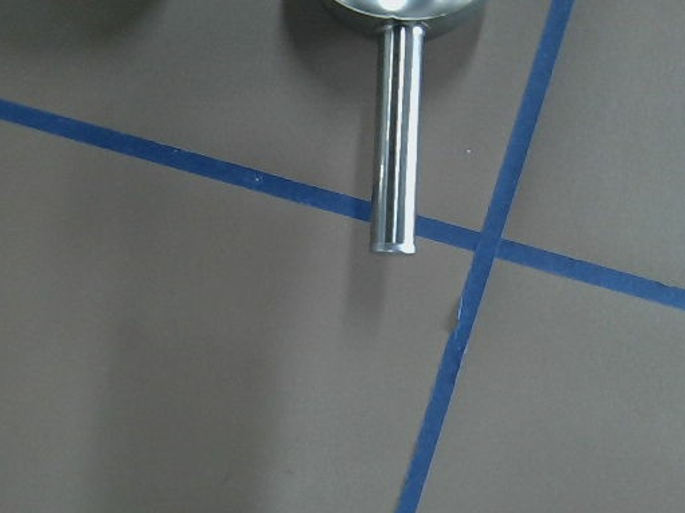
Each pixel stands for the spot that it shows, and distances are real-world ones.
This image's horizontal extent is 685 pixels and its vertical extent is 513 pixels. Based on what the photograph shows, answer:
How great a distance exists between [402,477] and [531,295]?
0.112 m

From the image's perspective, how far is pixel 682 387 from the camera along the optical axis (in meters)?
0.309

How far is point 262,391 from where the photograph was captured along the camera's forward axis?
30.9 centimetres

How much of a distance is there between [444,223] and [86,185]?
0.178 metres

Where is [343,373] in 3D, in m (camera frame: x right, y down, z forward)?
(0.001, 0.058, 0.309)

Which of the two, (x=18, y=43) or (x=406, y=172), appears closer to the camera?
(x=406, y=172)

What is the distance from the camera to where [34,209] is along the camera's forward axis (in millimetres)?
306

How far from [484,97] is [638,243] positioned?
0.339ft

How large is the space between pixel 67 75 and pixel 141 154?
5.3 centimetres

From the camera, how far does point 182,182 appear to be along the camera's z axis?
0.306 metres

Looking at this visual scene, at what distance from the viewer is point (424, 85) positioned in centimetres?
30.4

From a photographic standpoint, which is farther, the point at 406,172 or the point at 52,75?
the point at 52,75

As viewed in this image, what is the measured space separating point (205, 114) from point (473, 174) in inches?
5.29

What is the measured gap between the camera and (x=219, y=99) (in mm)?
305

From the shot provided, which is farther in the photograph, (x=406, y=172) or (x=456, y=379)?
(x=456, y=379)

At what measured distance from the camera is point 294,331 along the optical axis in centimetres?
30.8

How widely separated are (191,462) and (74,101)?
190 mm

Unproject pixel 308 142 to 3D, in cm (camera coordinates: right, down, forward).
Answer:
(-1.7, -5.6, 30.5)

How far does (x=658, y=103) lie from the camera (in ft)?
1.001

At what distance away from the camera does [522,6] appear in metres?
0.303

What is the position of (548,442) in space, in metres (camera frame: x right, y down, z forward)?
(0.103, 0.093, 0.310)
